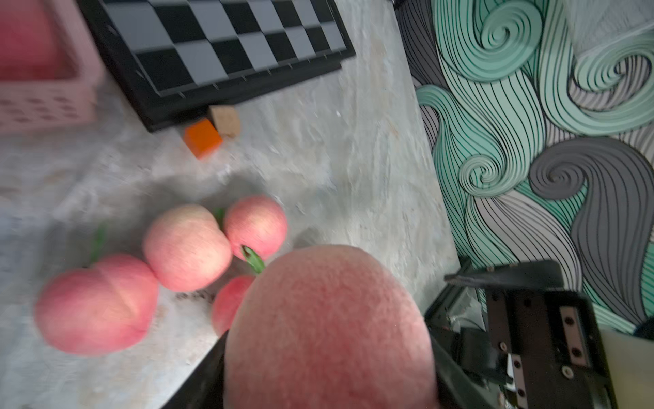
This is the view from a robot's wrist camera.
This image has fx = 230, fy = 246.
**Question:** Swinging the camera left or right would put the chessboard at (189, 54) closer to the centre of view. Which is it?
a. left b. right
**Answer:** a

**Question:** If the wooden block at (203, 139) and the peach at (96, 305) traded places in a tray, with the wooden block at (203, 139) moving to where the peach at (96, 305) is, which way in the image would the wooden block at (203, 139) move, left or right?
a. left b. right
**Answer:** a

**Question:** Would the wooden block at (203, 139) need a longer hook than the peach at (96, 305) to pull it in to the camera?
a. no b. yes
**Answer:** b

**Question:** If the peach at (96, 305) stays put and the wooden block at (203, 139) is nudged so they separate, which way is the wooden block at (203, 139) nudged, right or left, as the camera sees it?
a. left b. right
**Answer:** b

